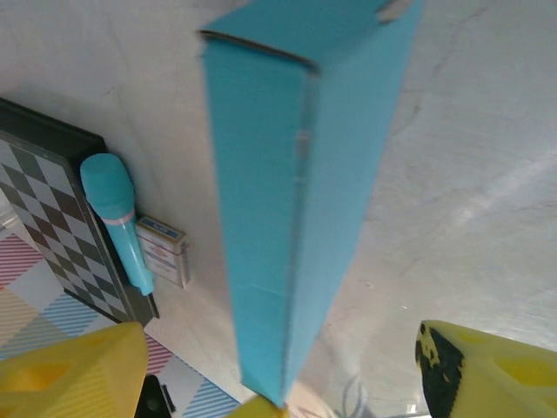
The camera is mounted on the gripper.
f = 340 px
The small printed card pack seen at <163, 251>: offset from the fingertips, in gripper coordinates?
Move 12.9 cm left, 14.1 cm down and 26.0 cm forward.
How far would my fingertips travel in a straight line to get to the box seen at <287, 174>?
About 4.5 cm straight-line.
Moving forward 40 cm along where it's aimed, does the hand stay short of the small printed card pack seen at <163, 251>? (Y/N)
N
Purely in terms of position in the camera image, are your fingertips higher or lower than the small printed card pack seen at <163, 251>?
The fingertips are lower in the camera image.
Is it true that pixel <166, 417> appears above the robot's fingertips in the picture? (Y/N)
N.
